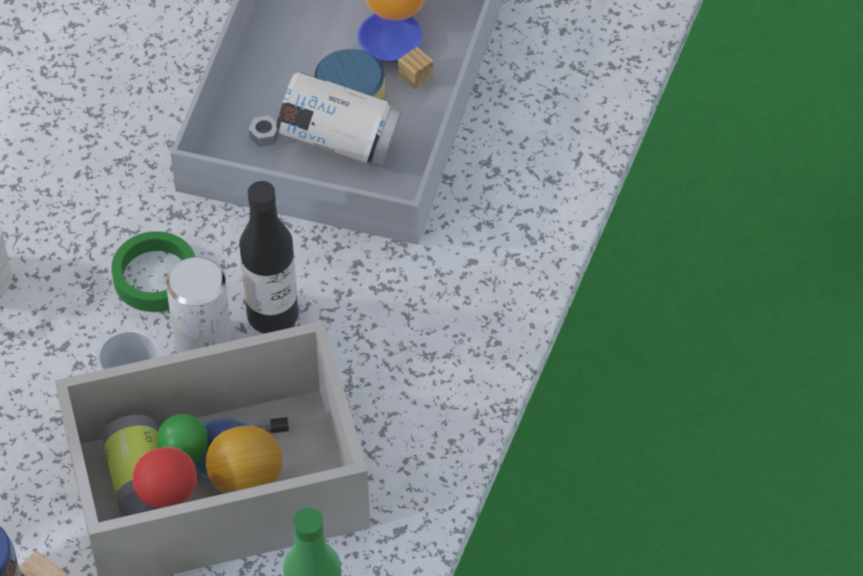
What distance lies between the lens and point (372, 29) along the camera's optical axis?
3536 millimetres

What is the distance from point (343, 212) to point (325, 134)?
0.322 ft

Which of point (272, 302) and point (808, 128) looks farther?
point (808, 128)

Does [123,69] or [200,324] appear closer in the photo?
[200,324]

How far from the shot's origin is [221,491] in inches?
122.38

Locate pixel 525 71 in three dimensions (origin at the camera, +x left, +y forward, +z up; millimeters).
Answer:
(-115, 3509, 265)

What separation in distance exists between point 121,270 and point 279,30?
0.41 metres

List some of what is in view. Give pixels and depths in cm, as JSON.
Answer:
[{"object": "jar", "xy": [338, 119], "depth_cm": 336.4}, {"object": "bowl", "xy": [389, 37], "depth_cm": 353.3}]

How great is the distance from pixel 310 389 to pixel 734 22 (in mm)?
1421

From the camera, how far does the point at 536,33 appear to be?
354.4 cm

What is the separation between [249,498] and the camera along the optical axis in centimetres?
302.1

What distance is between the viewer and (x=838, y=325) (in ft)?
13.39

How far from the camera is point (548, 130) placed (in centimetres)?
345.6

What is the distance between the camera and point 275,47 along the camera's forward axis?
3.53 metres

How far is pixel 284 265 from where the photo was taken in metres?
3.19

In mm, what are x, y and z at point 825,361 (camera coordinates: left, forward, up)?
(-556, 4045, -103)

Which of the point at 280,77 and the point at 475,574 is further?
the point at 475,574

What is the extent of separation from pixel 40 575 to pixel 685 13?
109.6 centimetres
